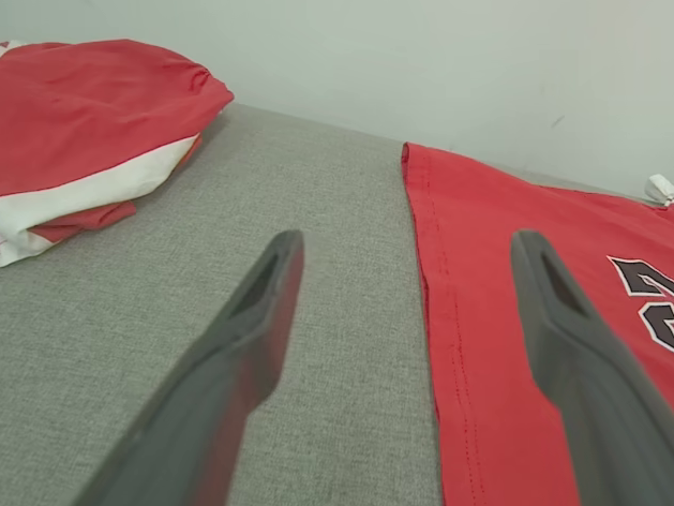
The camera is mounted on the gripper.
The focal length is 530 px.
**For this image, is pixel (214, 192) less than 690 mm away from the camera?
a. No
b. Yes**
b

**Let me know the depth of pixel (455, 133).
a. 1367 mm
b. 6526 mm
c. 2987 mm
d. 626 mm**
d

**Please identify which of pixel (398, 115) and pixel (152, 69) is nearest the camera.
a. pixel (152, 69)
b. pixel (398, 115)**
a

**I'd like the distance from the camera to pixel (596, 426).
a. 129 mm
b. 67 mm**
b

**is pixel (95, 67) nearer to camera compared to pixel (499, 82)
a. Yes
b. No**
a

